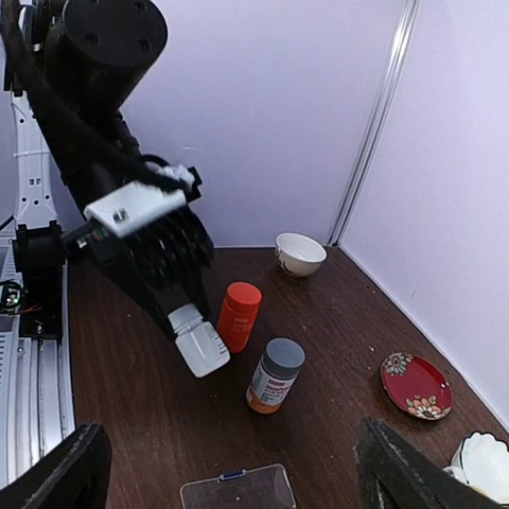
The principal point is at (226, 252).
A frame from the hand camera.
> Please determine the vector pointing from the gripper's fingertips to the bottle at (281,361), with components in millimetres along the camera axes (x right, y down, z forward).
(65, 78, 330)
